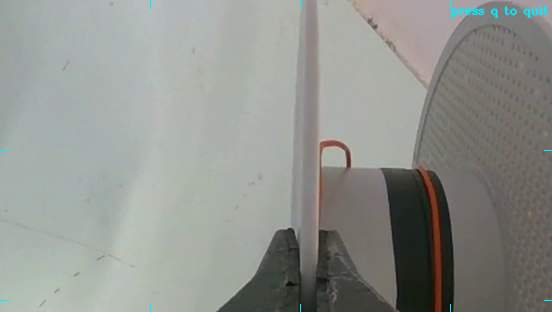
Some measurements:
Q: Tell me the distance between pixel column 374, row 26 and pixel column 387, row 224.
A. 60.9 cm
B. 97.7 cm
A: A.
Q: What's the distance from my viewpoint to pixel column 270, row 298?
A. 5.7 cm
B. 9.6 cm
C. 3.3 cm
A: B.
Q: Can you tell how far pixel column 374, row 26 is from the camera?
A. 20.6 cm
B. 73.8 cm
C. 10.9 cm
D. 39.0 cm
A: B.
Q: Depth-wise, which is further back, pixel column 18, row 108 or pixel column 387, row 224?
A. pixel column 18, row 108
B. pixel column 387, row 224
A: A.
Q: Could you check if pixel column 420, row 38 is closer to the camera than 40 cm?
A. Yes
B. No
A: B.
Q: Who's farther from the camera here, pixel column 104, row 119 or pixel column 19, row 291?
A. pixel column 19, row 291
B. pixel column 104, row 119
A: B.
